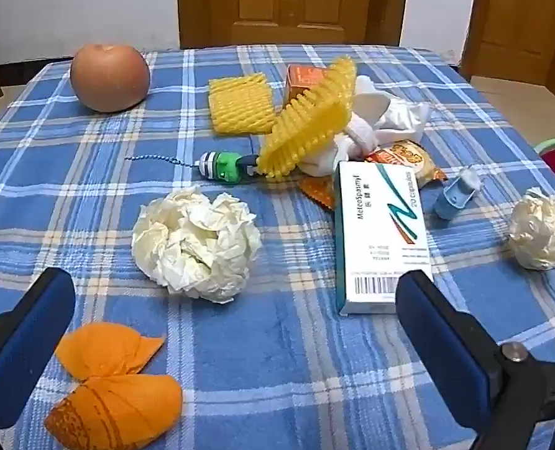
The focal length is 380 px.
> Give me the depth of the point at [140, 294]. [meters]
0.20 m.
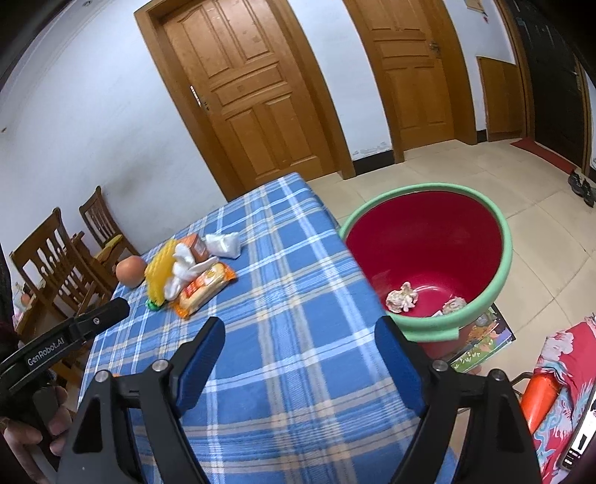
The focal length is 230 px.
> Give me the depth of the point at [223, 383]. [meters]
0.19 m.
